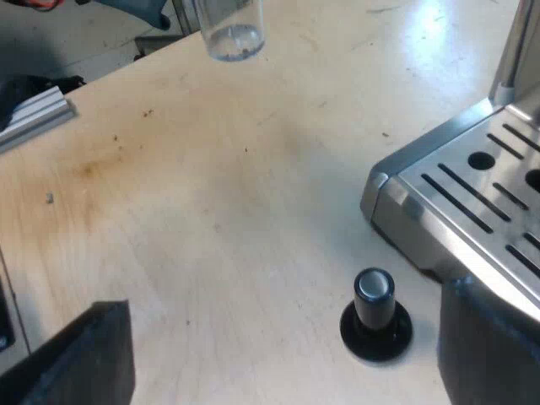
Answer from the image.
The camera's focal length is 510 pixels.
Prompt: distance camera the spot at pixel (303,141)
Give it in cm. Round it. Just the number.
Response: 50

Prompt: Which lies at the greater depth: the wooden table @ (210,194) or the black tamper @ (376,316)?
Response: wooden table

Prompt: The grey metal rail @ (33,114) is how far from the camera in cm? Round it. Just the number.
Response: 57

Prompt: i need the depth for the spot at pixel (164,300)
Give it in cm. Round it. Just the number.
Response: 41

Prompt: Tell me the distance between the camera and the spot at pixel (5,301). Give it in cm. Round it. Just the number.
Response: 44

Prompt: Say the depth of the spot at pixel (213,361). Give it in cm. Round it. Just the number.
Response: 38

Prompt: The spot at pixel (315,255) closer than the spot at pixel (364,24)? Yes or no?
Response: Yes.

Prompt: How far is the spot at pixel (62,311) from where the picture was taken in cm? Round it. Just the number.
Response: 42

